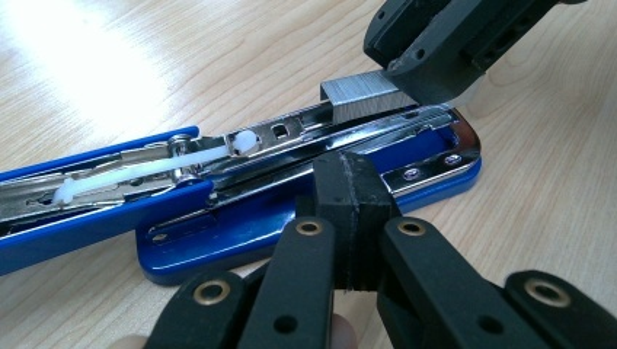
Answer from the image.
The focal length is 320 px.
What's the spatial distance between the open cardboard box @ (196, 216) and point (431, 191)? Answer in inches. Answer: No open cardboard box in this image.
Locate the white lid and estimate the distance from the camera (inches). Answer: No white lid in view.
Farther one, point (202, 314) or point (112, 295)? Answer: point (112, 295)
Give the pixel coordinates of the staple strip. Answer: (360, 99)
